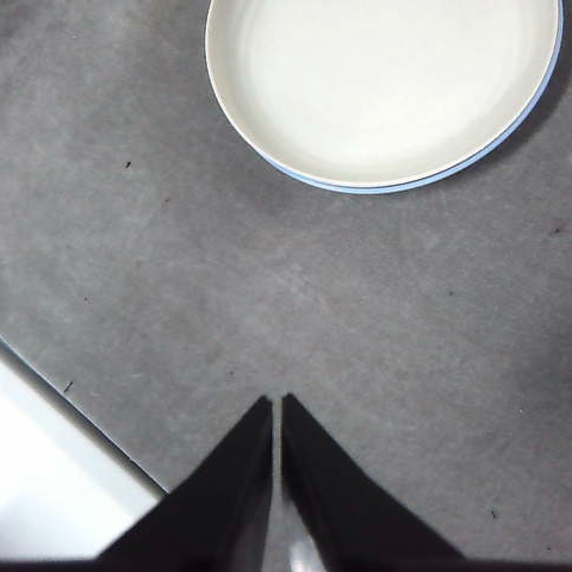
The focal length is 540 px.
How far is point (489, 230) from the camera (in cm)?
30.4
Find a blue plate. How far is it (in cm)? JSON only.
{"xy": [360, 186], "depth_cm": 30.7}
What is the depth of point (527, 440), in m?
0.279
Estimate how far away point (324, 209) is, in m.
0.336
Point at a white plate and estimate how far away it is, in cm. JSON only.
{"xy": [383, 82], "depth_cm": 33.5}
